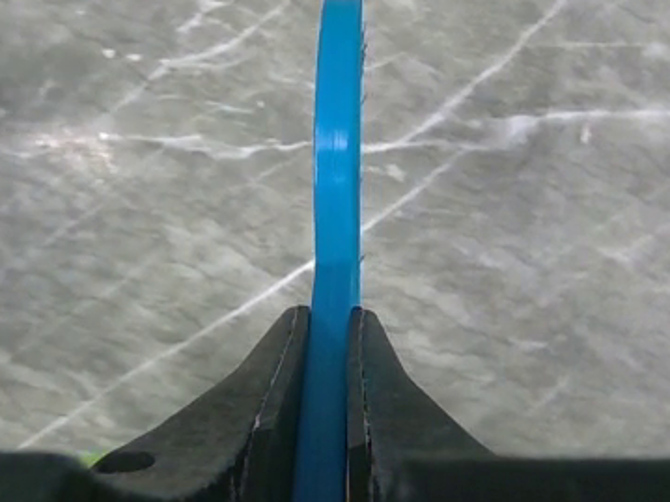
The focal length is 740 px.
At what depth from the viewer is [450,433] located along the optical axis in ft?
0.284

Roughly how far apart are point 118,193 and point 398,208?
12.5cm

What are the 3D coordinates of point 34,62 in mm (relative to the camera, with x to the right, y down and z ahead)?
(-127, -80, 311)

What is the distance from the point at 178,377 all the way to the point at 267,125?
12.9 centimetres

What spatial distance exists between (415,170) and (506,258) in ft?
0.194

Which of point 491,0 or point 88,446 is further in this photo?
point 88,446

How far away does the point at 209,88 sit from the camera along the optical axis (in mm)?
313

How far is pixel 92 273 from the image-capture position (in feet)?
1.115

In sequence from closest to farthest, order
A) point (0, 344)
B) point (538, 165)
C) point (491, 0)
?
point (491, 0) < point (538, 165) < point (0, 344)

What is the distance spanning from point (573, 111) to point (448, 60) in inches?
2.32

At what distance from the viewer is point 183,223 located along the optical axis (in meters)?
0.332

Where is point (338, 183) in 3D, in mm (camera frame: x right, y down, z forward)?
(1, -13, 141)

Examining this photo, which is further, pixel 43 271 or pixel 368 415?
pixel 43 271

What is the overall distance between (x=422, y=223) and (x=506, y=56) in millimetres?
80

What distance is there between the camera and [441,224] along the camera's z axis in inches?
12.99

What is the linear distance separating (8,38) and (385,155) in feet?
0.546

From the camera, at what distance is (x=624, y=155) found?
0.319m

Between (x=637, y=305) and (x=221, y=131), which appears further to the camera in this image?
(x=637, y=305)

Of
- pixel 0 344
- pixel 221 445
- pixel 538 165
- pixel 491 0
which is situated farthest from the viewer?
pixel 0 344

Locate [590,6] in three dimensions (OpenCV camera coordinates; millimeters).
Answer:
(106, -102, 300)

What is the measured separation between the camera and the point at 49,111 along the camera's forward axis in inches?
12.47

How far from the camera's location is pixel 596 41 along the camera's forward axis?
0.304 metres

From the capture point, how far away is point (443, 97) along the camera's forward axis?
12.30 inches
